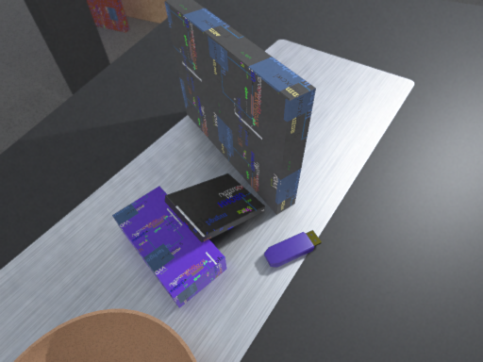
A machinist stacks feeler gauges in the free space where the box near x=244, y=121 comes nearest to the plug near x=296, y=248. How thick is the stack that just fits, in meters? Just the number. 0.029
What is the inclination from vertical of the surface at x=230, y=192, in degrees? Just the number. 70
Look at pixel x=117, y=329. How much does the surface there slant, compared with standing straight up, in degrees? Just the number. 24
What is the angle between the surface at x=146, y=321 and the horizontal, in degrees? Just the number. 81
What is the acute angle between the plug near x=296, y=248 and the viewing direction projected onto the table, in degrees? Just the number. 67
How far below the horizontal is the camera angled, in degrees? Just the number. 51
